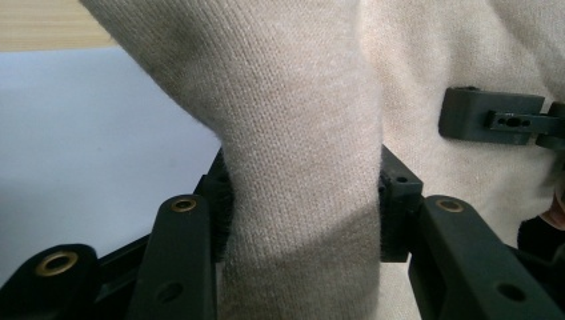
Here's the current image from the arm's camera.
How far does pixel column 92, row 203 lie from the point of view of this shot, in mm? 241 mm
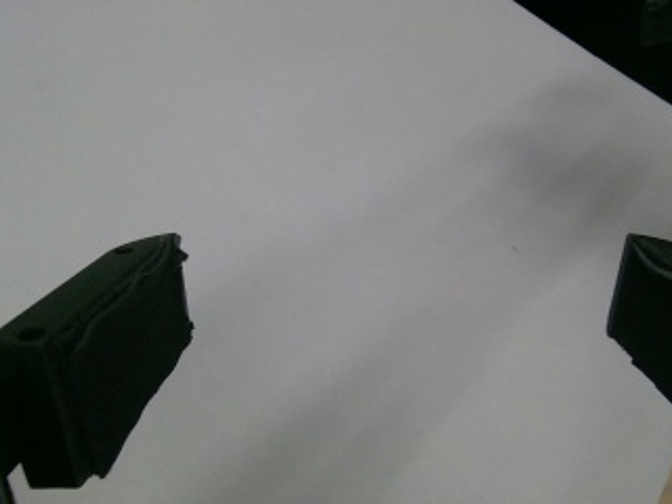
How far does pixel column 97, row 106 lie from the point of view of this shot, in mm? 252 mm
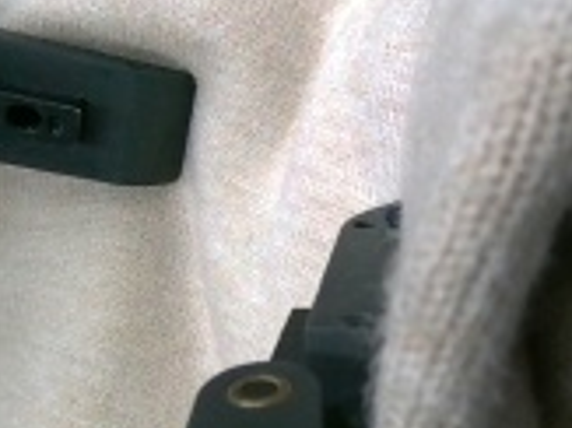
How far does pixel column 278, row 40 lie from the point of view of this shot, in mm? 156 mm
